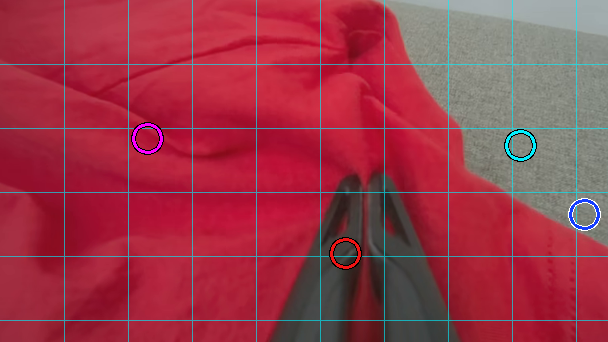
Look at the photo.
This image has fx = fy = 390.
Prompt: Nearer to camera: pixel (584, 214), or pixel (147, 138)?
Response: pixel (584, 214)

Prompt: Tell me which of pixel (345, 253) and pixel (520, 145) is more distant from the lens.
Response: pixel (520, 145)

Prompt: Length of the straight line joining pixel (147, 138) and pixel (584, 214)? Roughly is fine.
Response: 144 millimetres

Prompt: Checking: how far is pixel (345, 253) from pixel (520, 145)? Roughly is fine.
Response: 96 millimetres

